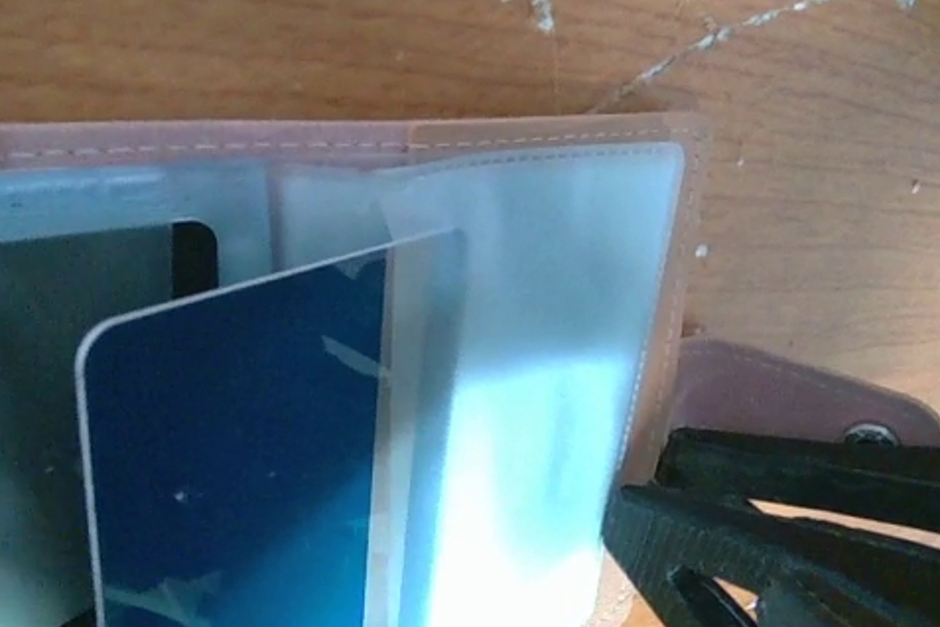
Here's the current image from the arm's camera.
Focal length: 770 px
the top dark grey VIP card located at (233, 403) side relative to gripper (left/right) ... Left
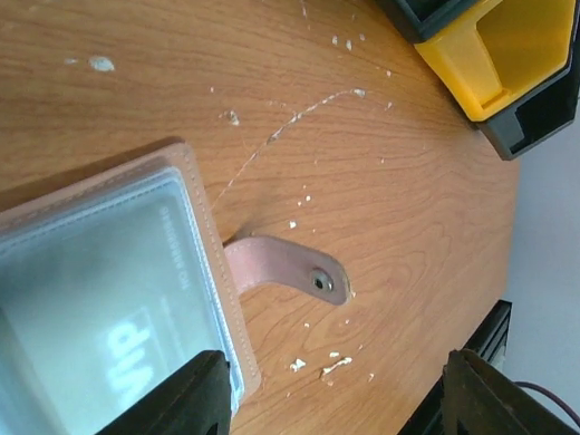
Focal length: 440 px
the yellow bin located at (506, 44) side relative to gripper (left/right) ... Right
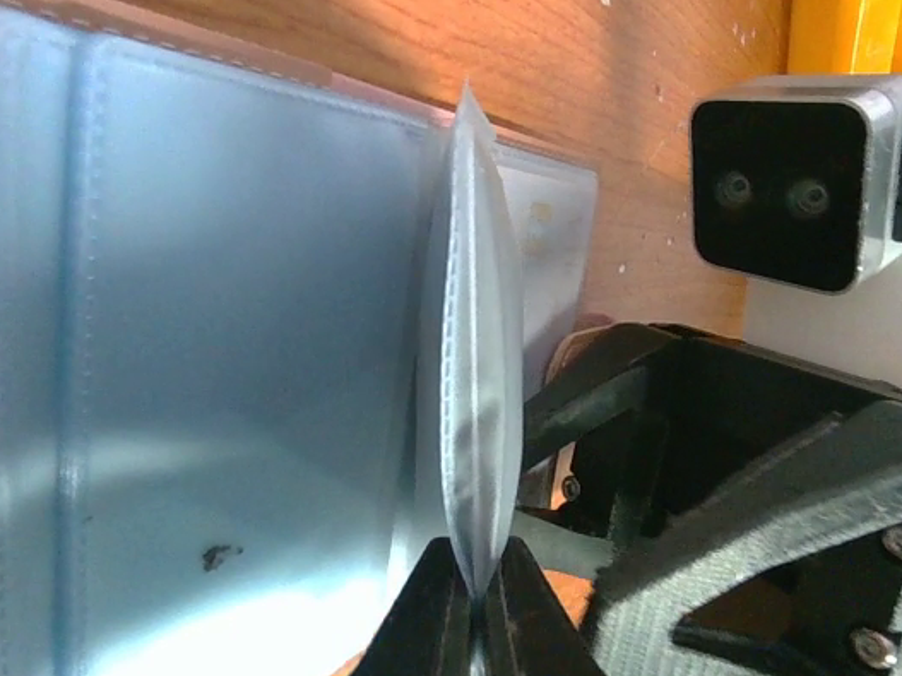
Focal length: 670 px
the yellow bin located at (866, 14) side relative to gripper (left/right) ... Right
